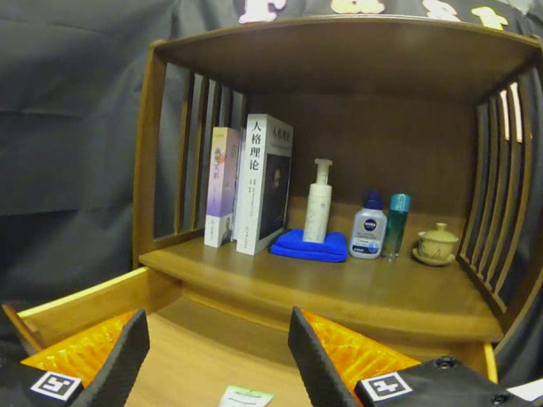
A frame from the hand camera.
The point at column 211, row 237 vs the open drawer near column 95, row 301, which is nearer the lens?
open drawer near column 95, row 301
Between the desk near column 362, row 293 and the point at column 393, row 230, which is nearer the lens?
desk near column 362, row 293
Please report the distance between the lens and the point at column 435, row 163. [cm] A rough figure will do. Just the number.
53
